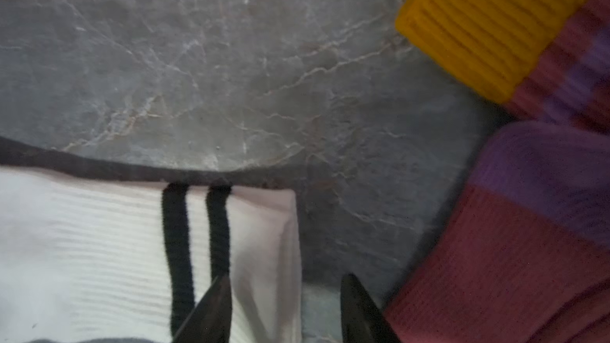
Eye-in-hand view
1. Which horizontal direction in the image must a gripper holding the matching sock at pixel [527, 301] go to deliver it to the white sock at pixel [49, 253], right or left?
left
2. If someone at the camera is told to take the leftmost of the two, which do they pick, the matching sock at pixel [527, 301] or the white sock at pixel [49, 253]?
the white sock
